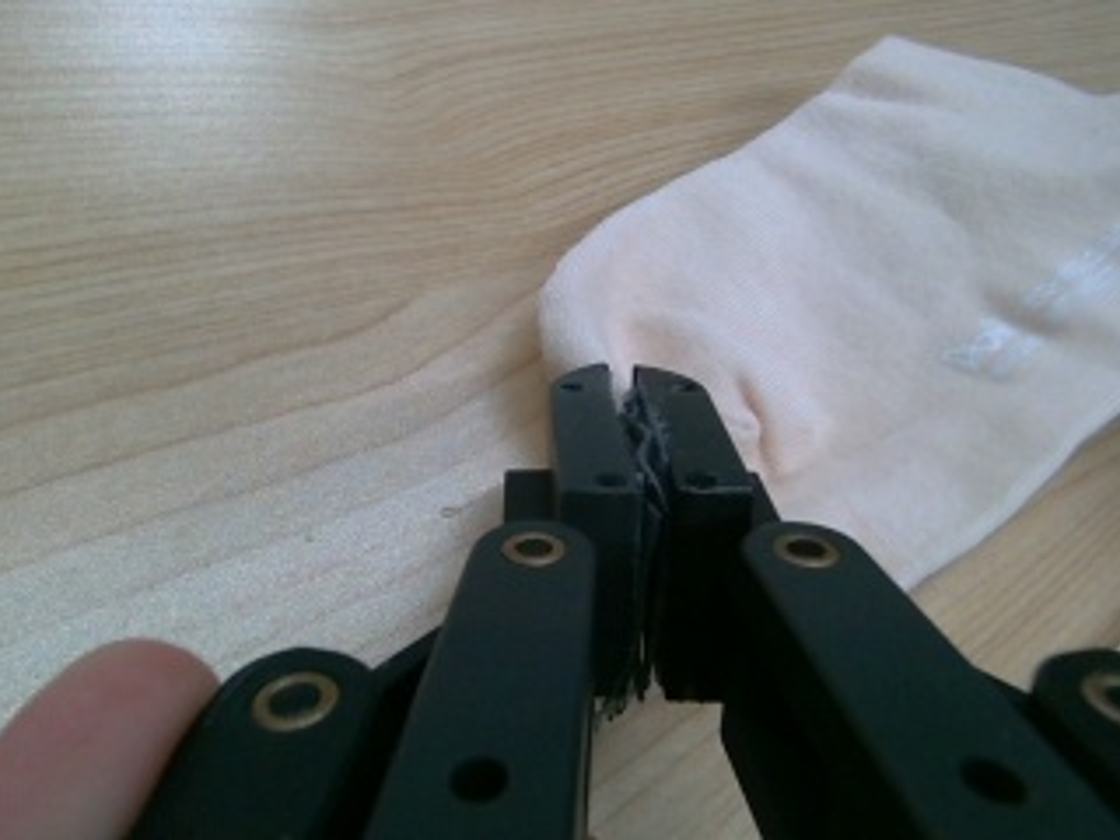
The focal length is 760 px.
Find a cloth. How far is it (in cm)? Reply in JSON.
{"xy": [936, 271], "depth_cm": 16.7}
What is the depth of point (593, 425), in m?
0.09
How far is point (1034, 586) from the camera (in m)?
0.14
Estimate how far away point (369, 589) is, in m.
0.10
